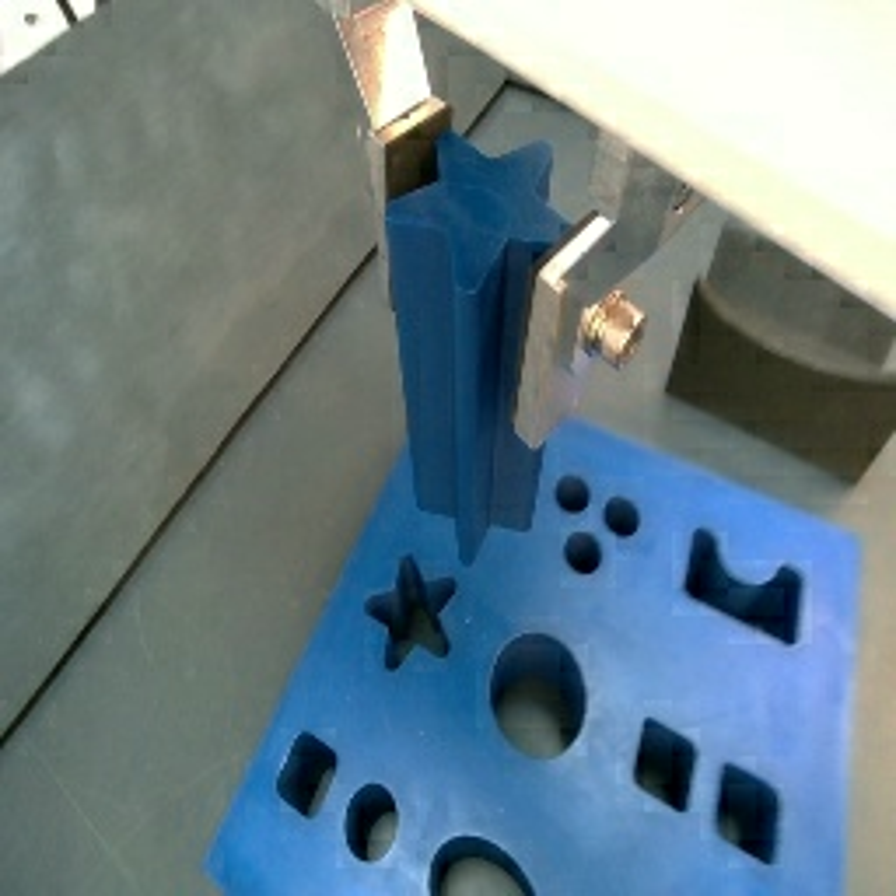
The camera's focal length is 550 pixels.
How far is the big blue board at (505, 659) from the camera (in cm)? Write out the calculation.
Actual size ≈ 24.9 cm
Edge pixels: (302, 659), (852, 659)
Size in the image = 852 - 302 = 550 px
Distance = focal length · actual size / size in the image = 550 · 24.9 / 550 = 24.9 cm
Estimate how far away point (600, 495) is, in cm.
28.8
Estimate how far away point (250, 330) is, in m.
0.402
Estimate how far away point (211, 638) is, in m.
0.327
